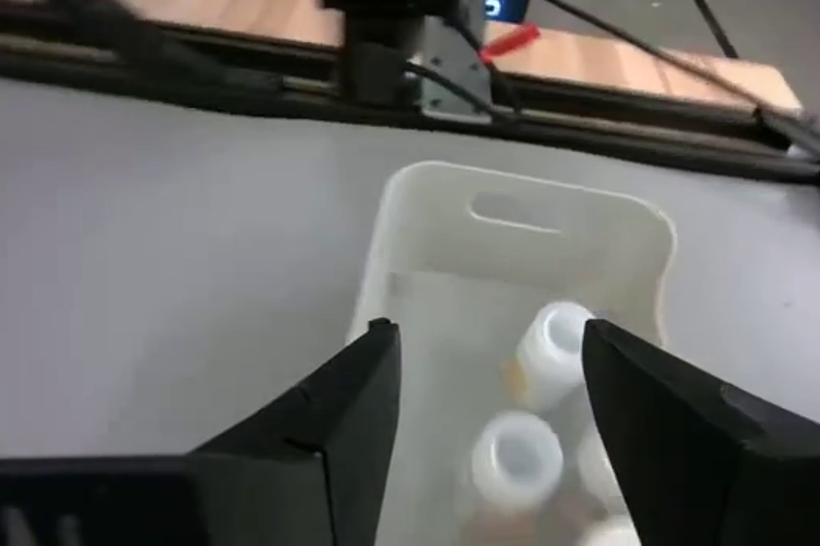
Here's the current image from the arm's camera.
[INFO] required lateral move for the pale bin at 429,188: Left
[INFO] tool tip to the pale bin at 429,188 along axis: 0.153 m
